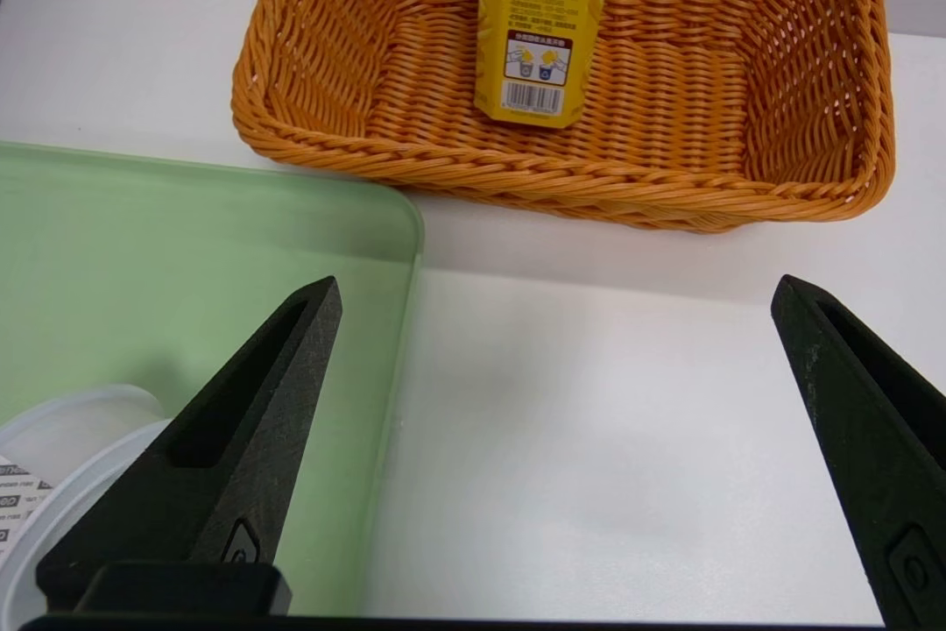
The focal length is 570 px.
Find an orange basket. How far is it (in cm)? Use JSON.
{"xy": [732, 132], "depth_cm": 33.7}
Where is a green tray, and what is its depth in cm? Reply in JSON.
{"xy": [125, 259], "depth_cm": 32.3}
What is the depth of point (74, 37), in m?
0.38
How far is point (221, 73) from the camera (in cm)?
37.0
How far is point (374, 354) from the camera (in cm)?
30.6
